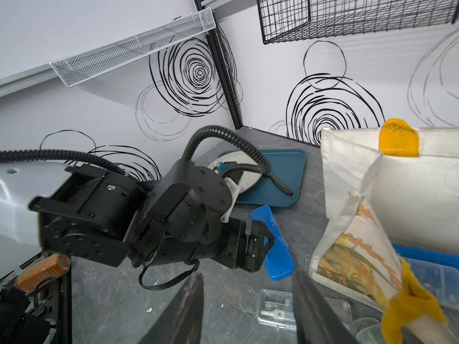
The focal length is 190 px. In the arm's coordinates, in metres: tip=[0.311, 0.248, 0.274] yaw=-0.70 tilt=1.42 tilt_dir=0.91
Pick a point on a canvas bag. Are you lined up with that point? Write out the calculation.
Canvas bag: at (449, 198)
Going straight down, the gripper lands: below the image
Gap right in the image ≈ 0.212 m
Gap up in the image ≈ 0.116 m
Image right, in the arm's axes = (cos(yaw), sin(yaw)) = (cos(-0.70), sin(-0.70)) = (0.765, -0.644)
Image up, in the arm's axes = (-sin(yaw), cos(yaw)) = (0.644, 0.765)
Move = gap right × image right + gap up × image up = 0.212 × (0.765, -0.644) + 0.116 × (0.644, 0.765) = (0.237, -0.048) m
Target = tip + move = (0.311, 0.248) + (0.237, -0.048) = (0.548, 0.200) m
Length of the move = √(0.237² + (-0.048)²) = 0.242 m
Lined up (within 0.02 m)? 0.242 ≥ 0.02, so no
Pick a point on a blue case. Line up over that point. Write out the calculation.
Blue case: at (279, 262)
Going straight down, the gripper lands: below the image
Gap right in the image ≈ 0.004 m
Gap up in the image ≈ 0.149 m
Image right, in the arm's axes = (cos(yaw), sin(yaw)) = (cos(-0.70), sin(-0.70)) = (0.765, -0.644)
Image up, in the arm's axes = (-sin(yaw), cos(yaw)) = (0.644, 0.765)
Move = gap right × image right + gap up × image up = 0.004 × (0.765, -0.644) + 0.149 × (0.644, 0.765) = (0.099, 0.111) m
Target = tip + move = (0.311, 0.248) + (0.099, 0.111) = (0.410, 0.359) m
Length of the move = √(0.099² + 0.111²) = 0.149 m
Already lined up (within 0.02 m)? 0.149 ≥ 0.02, so no
